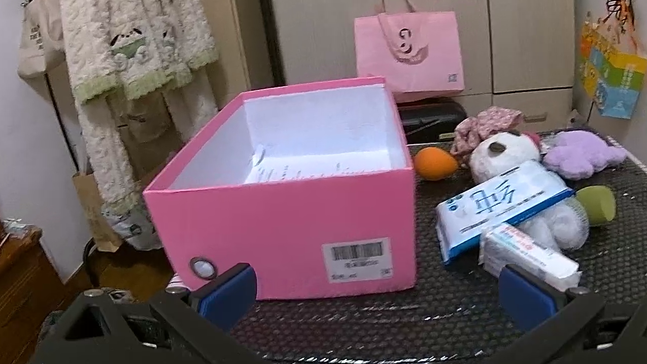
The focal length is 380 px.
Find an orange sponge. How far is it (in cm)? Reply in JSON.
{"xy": [435, 164], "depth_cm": 43.7}
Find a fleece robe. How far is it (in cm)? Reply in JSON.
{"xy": [131, 18], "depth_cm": 81.8}
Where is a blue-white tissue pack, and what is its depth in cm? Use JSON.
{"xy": [501, 210], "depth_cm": 31.9}
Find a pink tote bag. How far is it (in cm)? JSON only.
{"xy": [410, 53], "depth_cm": 107.8}
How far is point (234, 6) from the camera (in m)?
1.179
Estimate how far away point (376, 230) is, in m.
0.266
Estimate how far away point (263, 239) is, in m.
0.268
